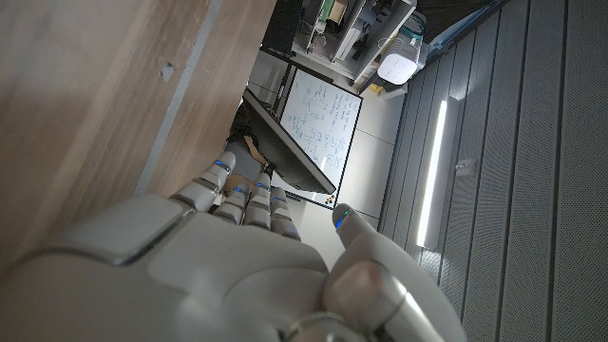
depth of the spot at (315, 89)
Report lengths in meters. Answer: about 2.208 meters
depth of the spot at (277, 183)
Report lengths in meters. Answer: about 2.019 meters
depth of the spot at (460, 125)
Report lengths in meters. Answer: about 1.800 meters
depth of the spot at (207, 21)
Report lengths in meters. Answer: about 0.216 meters
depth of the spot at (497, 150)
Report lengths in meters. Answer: about 1.450 meters
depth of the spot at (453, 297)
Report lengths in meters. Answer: about 1.430 meters
